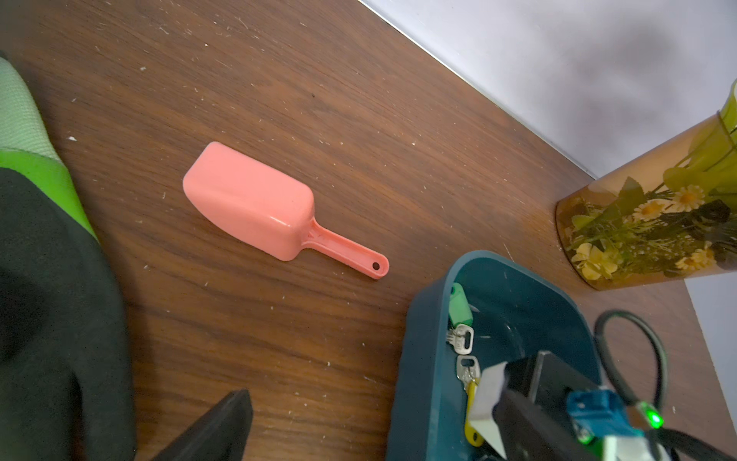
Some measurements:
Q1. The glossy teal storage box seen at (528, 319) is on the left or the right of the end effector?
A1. right

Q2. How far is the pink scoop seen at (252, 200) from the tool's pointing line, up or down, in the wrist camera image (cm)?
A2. up by 3.9cm

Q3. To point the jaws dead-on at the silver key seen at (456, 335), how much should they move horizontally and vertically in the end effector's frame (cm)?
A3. right by 7.9cm, then down by 8.1cm

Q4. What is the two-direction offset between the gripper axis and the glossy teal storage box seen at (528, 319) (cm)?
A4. right by 15.3cm, then down by 8.0cm

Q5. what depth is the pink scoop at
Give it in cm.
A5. 16.4cm

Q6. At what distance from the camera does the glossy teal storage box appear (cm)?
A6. 24.8cm

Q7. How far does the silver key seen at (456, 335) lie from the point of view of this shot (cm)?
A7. 23.1cm

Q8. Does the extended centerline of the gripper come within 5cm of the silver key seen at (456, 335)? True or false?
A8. false

